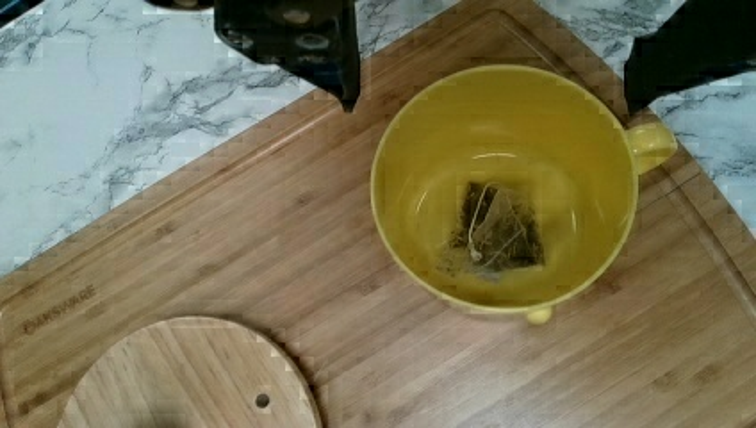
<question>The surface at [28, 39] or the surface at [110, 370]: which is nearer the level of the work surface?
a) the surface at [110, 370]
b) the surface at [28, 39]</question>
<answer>b</answer>
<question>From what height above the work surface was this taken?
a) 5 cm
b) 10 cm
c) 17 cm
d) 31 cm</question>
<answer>d</answer>
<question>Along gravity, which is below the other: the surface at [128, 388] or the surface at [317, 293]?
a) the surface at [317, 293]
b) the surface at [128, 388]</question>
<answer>a</answer>
